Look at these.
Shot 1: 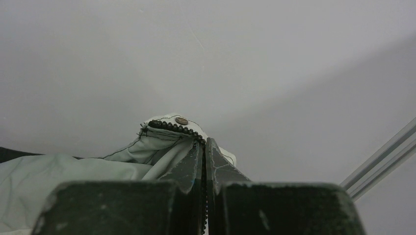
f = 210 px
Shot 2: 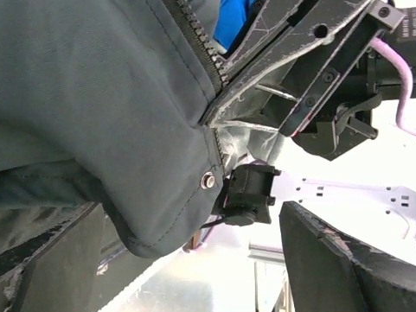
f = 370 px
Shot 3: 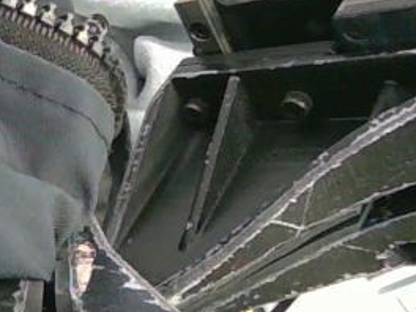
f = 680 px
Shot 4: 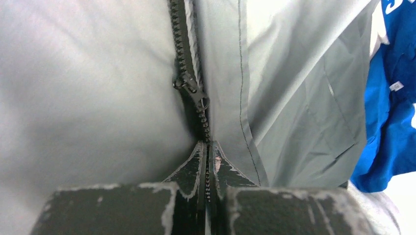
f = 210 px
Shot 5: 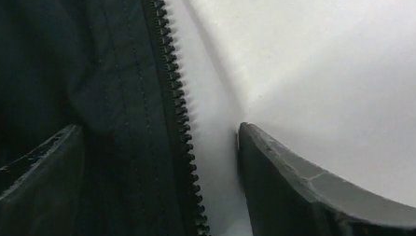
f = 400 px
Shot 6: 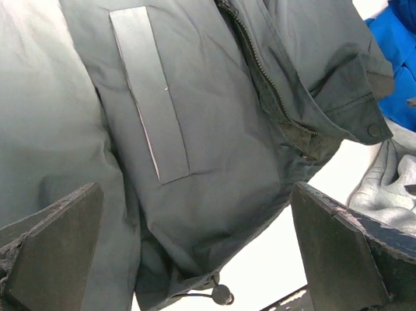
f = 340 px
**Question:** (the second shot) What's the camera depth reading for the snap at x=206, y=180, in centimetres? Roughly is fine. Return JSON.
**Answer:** {"value_cm": 21}

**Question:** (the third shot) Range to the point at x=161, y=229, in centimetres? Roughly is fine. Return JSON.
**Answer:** {"value_cm": 17}

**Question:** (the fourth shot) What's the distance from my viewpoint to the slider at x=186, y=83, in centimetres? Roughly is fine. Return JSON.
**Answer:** {"value_cm": 12}

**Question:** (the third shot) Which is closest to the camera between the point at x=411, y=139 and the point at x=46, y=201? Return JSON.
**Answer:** {"value": "point at x=46, y=201"}

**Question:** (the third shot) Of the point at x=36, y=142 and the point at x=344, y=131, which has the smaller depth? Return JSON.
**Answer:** {"value": "point at x=36, y=142"}

